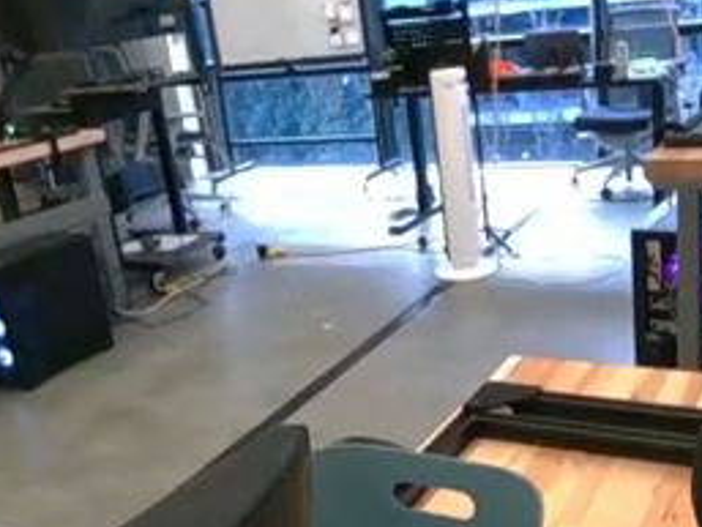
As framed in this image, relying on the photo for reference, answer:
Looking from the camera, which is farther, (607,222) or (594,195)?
(594,195)

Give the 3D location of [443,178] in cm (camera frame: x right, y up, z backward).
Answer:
(38.8, 34.4, -363.6)

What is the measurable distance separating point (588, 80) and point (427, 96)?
71.9 centimetres

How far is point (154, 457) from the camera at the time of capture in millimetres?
2537

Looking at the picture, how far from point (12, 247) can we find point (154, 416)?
87.0 cm

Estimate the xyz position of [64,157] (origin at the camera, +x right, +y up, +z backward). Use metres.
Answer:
(-1.132, 0.420, -3.646)

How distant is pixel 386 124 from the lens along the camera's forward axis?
500.8cm

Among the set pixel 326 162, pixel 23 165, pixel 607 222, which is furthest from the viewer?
pixel 326 162

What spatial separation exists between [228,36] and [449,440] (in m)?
4.887

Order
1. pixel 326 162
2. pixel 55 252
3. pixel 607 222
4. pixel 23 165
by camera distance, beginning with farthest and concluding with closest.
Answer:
pixel 326 162 → pixel 607 222 → pixel 23 165 → pixel 55 252

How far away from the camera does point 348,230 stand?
14.293 ft

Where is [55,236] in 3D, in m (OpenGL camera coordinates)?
(-1.041, 0.093, -3.246)

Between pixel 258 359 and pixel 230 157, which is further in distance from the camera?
pixel 230 157

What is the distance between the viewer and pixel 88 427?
2785 mm

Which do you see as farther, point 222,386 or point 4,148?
point 4,148

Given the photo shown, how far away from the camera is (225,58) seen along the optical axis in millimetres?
5413

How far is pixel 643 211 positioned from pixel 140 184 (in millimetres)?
2481

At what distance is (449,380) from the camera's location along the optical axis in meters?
2.725

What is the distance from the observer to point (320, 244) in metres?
4.250

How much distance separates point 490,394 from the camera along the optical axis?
0.855 metres

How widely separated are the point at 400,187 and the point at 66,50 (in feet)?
6.098

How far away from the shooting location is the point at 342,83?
5.130m

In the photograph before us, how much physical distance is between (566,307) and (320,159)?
8.146ft
